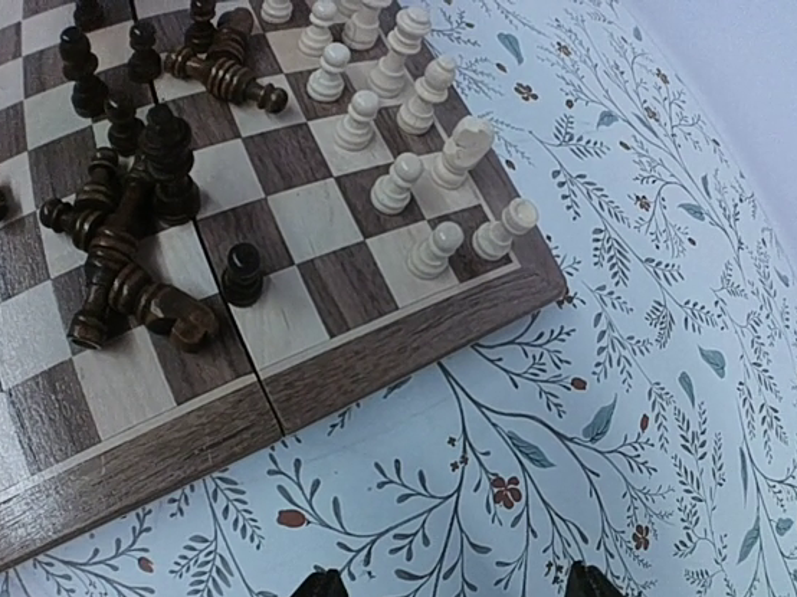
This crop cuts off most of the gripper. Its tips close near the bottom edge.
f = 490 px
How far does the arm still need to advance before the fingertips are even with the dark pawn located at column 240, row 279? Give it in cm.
7.5 cm or so.
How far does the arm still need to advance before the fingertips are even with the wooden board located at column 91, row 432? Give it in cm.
4.2 cm or so.
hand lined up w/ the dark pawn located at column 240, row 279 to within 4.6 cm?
No
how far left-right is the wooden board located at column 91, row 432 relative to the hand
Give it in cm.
Approximately 11.7 cm to the left.
